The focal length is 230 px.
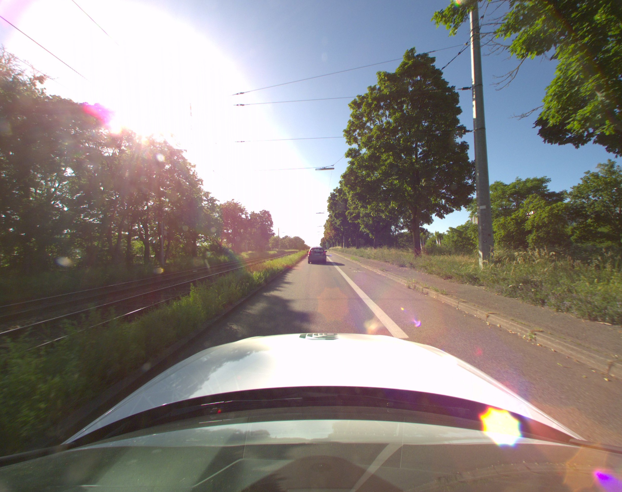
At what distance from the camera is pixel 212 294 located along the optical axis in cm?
500

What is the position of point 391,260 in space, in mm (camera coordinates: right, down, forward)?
(5176, 1018, 15705)

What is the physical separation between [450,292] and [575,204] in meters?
33.2

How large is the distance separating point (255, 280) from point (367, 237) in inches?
2017

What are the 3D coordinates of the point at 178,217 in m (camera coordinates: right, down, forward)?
(-15.21, -2.97, 25.95)

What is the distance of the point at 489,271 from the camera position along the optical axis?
24.0 ft

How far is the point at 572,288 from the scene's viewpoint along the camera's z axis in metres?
4.96

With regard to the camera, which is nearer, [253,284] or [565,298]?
[565,298]

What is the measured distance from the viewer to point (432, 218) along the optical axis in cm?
2636

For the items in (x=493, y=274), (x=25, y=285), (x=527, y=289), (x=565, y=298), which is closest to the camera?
(x=565, y=298)

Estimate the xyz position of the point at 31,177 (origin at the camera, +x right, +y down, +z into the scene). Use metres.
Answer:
(-16.51, -3.87, 13.55)

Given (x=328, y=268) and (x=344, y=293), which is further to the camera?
(x=328, y=268)

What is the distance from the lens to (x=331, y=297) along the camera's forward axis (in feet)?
22.5

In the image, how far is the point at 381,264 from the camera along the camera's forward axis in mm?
16715

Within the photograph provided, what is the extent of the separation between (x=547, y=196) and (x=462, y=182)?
30.8 meters

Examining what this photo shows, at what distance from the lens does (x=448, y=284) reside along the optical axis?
26.1 ft

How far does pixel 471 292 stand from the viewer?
21.9ft

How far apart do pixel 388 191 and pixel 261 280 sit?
9222mm

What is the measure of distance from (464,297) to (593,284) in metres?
2.43

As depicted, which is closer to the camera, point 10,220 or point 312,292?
point 312,292

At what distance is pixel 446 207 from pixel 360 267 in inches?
279

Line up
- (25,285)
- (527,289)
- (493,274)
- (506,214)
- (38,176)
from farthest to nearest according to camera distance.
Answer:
(506,214) > (38,176) > (25,285) > (493,274) > (527,289)

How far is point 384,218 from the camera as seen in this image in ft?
80.1
